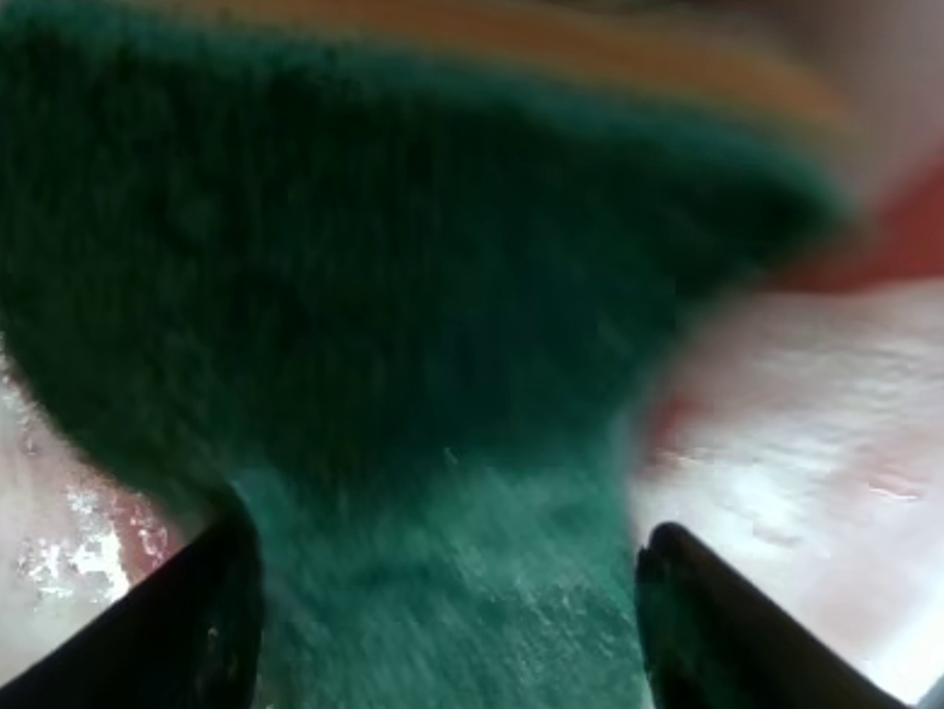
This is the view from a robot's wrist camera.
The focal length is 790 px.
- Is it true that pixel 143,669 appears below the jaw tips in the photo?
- Yes.
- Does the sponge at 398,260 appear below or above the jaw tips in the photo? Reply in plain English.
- The sponge at 398,260 appears above the jaw tips in the photo.
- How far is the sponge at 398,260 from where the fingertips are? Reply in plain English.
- The sponge at 398,260 is located 1.8 inches from the end effector's fingertips.
